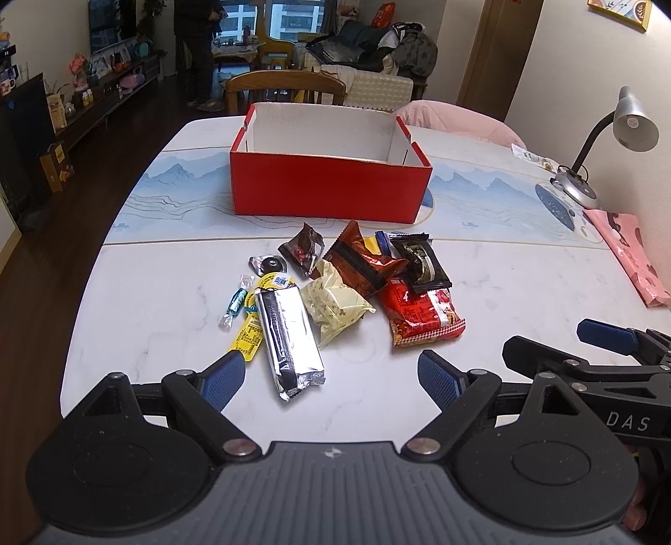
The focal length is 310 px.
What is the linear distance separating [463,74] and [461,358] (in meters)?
2.502

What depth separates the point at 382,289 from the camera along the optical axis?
377 mm

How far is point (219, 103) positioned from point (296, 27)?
2.444m

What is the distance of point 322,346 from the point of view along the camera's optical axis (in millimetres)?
333

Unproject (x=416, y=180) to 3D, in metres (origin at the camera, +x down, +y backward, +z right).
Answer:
(-0.141, -0.425, 0.121)

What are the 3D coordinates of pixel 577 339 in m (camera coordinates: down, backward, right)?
(0.097, -0.380, 0.392)

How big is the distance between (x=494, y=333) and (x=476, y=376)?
326 mm

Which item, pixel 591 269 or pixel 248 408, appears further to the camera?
pixel 591 269

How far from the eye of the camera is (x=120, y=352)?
29.1cm

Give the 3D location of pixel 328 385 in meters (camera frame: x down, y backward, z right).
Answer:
(0.108, -0.308, -0.003)

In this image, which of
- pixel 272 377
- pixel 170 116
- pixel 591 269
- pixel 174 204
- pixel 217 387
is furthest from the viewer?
pixel 170 116

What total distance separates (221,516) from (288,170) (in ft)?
1.349

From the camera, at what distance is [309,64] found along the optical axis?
88.43 inches

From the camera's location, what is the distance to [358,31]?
9.321 ft

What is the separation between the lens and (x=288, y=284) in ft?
1.223

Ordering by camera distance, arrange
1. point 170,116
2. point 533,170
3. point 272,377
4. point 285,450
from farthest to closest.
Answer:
1. point 170,116
2. point 533,170
3. point 272,377
4. point 285,450

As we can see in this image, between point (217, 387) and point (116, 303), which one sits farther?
point (116, 303)

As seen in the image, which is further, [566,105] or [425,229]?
[566,105]

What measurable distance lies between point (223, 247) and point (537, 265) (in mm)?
528

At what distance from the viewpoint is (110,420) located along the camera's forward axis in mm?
58

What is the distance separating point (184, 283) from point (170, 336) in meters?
0.077

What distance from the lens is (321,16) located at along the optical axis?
11.823 feet

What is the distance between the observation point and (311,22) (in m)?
3.650
